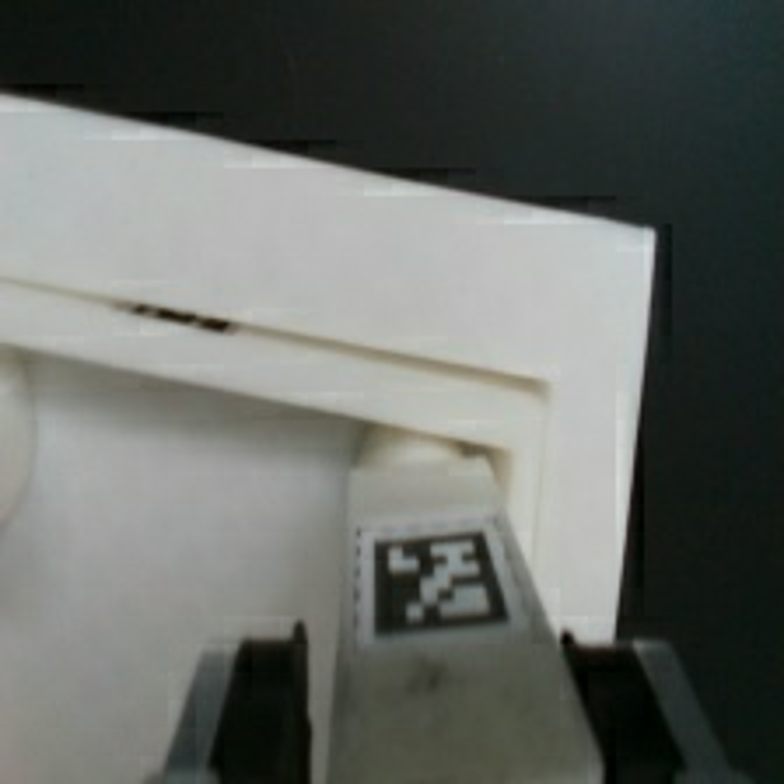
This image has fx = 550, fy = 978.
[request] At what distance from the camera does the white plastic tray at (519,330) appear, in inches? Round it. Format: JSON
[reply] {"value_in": 5}
